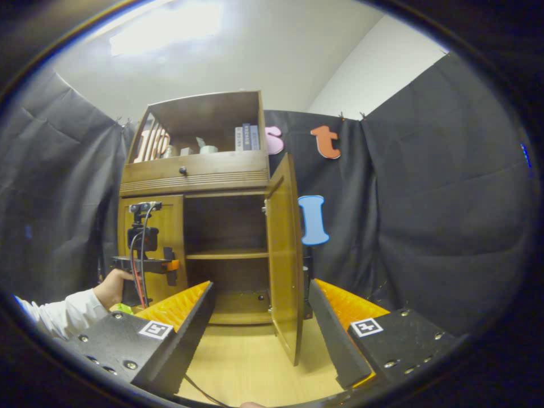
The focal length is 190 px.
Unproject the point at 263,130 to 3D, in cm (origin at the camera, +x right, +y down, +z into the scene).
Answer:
(-3.1, -33.4, 67.0)

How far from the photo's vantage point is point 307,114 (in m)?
1.219

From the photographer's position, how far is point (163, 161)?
566 mm

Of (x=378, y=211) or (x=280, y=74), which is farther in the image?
(x=280, y=74)

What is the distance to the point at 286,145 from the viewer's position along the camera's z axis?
110.5cm

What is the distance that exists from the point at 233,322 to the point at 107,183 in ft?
3.831

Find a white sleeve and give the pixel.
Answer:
(62, 314)

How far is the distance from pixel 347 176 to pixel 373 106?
2.558ft

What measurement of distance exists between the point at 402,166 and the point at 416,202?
0.841ft

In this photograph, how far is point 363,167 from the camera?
3.553ft

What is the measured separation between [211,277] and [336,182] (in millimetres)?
952

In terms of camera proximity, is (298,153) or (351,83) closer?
(298,153)

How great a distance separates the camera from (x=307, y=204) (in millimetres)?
1021

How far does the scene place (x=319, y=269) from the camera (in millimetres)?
931

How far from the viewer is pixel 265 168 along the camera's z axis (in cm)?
60.4

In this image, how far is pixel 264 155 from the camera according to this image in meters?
0.619

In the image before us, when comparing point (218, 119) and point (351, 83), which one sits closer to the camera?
point (218, 119)

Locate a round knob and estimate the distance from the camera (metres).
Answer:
(183,170), 0.546 metres

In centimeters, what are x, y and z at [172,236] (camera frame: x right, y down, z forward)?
(-31.6, 11.7, 51.0)
